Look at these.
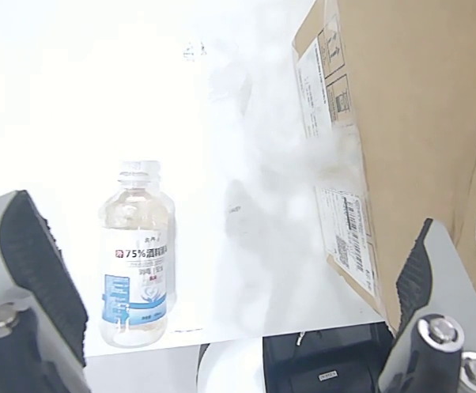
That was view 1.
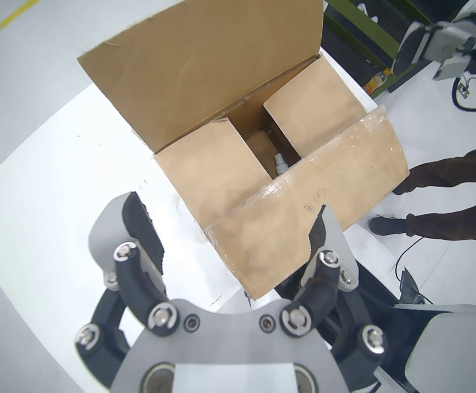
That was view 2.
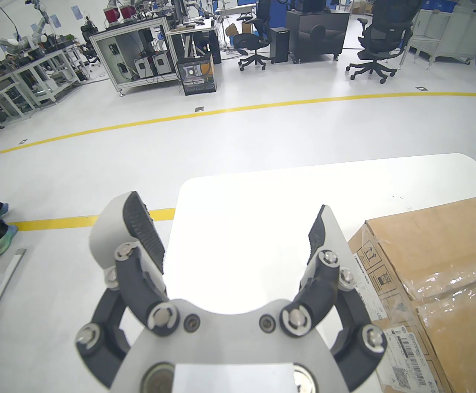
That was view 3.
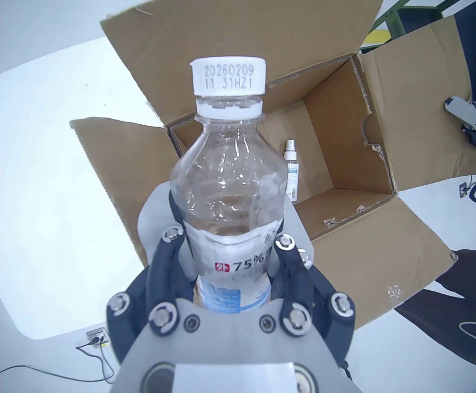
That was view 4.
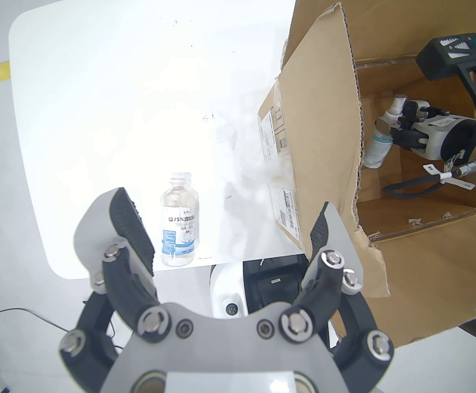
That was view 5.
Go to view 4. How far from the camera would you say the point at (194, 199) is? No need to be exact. 0.08 metres
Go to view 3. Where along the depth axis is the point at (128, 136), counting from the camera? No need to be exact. 2.02 metres
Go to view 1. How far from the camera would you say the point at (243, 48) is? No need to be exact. 0.39 metres
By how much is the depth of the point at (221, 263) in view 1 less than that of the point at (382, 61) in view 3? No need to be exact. 2.09 metres
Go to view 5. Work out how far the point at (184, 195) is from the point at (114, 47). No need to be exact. 0.33 metres
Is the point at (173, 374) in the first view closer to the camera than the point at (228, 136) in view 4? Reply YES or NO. NO
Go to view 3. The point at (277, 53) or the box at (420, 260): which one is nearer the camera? the box at (420, 260)
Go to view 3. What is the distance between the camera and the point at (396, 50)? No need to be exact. 2.21 metres
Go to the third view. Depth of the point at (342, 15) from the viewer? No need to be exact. 2.42 metres
